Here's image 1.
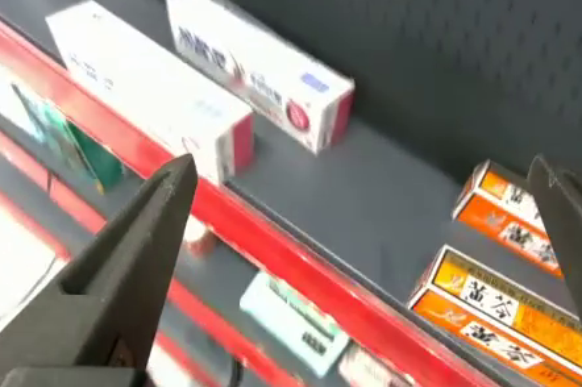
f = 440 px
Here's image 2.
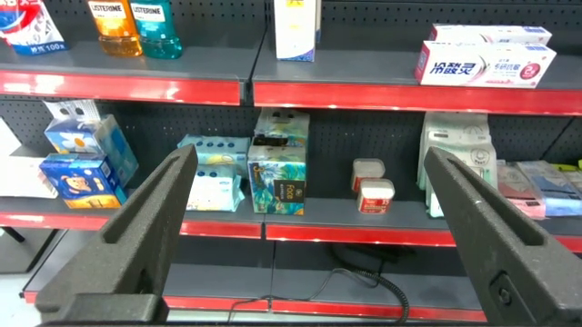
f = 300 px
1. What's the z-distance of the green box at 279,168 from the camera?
That's 66.8 centimetres.
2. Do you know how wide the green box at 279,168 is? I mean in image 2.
Close to 13.0 centimetres.
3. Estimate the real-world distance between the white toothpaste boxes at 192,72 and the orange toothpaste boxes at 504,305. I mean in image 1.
Around 28.2 centimetres.
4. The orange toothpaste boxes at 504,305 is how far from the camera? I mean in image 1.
The camera is 27.0 centimetres from the orange toothpaste boxes at 504,305.
